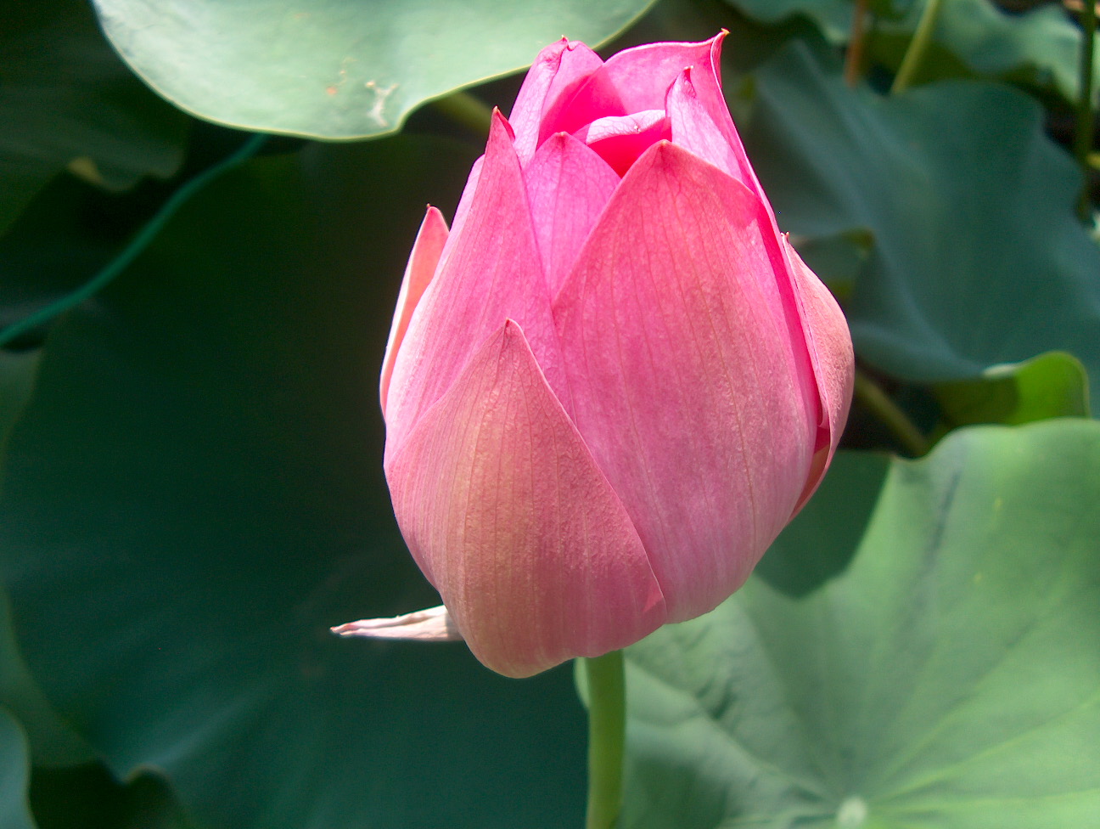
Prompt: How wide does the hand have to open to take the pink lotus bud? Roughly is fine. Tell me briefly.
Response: 3 inches or so.

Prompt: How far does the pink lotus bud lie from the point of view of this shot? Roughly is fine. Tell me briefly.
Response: Roughly 8 inches from the viewpoint.

